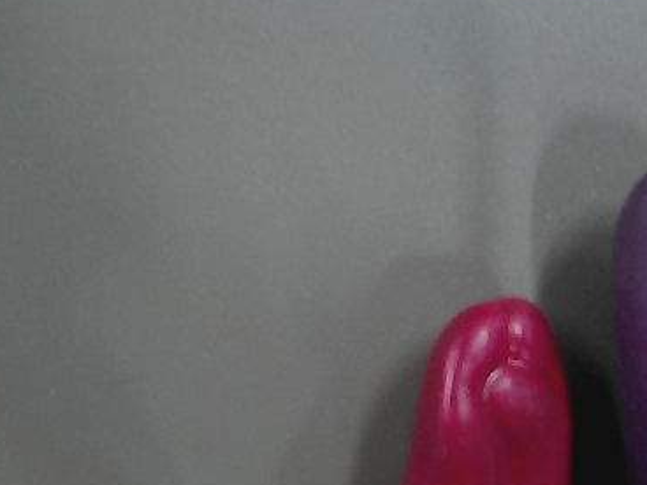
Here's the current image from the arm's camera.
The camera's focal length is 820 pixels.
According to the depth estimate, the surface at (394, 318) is 16.7 centimetres from the camera.
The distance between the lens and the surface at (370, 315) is 16.7 centimetres.
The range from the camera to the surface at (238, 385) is 16.6 centimetres.
